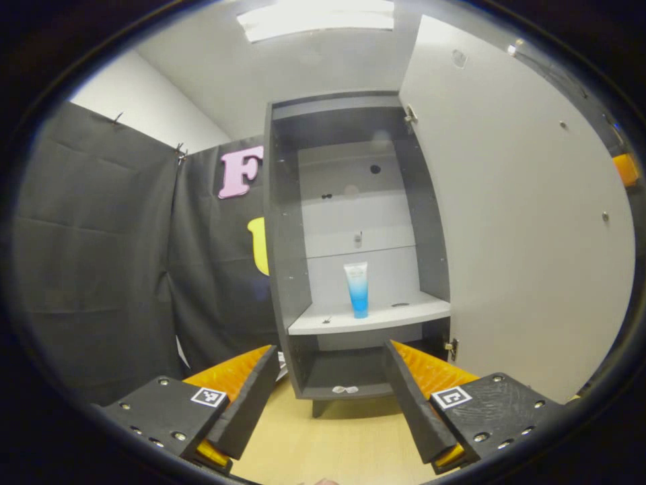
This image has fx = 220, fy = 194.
**Question:** The tube near (357, 288) and the point at (214, 219): how much farther off is the second one?
**Answer:** 23.5 in

**Question:** please estimate depth for the cabinet near (305, 222)
**Answer:** 30.3 in

**Question:** The point at (327, 261) and the point at (175, 199): which is further from the camera?
**Answer:** The point at (175, 199)

**Question:** How far is the tube near (357, 288) to the point at (175, 199)?
**Answer:** 49.3 in

**Question:** The point at (338, 225) is how far from the camera?
**Answer:** 29.6 in

**Question:** what is distance between the cabinet near (305, 222) and the point at (343, 182)
**Answer:** 8.7 in

